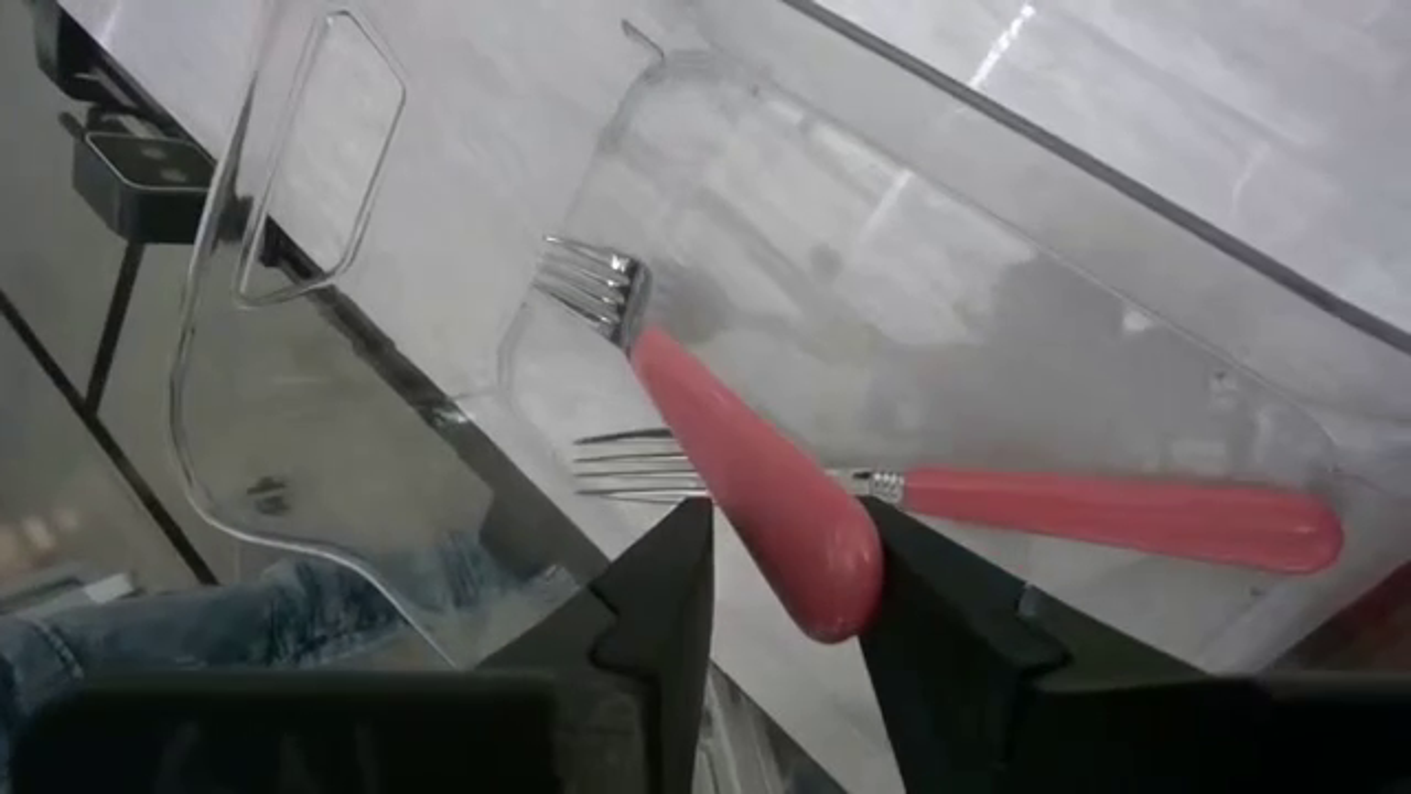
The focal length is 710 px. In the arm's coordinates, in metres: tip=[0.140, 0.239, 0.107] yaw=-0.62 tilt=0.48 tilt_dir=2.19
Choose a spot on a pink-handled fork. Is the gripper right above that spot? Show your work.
Pink-handled fork: at (739, 451)
Where the gripper would land: (776, 522)
Offset right in the image ~ -0.007 m
Offset up in the image ~ 0.010 m
Image right, in the arm's axes = (cos(yaw), sin(yaw)) = (cos(-0.62), sin(-0.62)) = (0.814, -0.581)
Image up, in the arm's axes = (-sin(yaw), cos(yaw)) = (0.581, 0.814)
Move = offset right * image right + offset up * image up = -0.007 * (0.814, -0.581) + 0.010 * (0.581, 0.814) = (0.000, 0.012) m
Goal = tip + move = (0.140, 0.239) + (0.000, 0.012) = (0.140, 0.251) m
Distance to move = sqrt(0.000**2 + 0.012**2) = 0.012 m
Lined up (within 0.02 m)? 0.012 < 0.02, so yes
